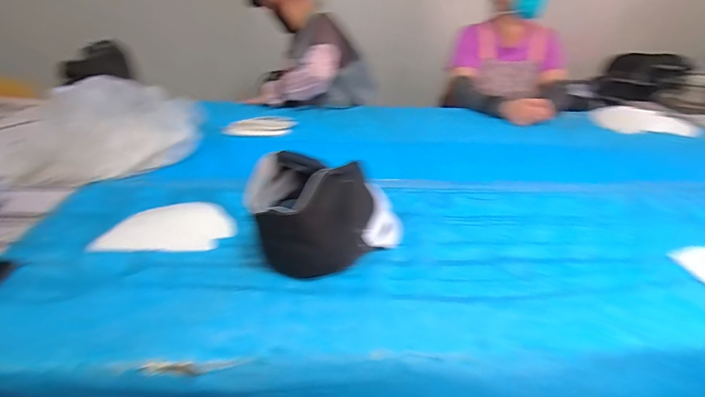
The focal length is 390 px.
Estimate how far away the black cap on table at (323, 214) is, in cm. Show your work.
Endpoints: (251, 214), (396, 215)
Physical size: about 23.4 cm
Apparent size = sqrt((396 - 251)^2 + (215 - 214)^2) = 145 px
Depth = focal length * physical size / apparent size = 390 * 23.4 / 145 = 62.9 cm
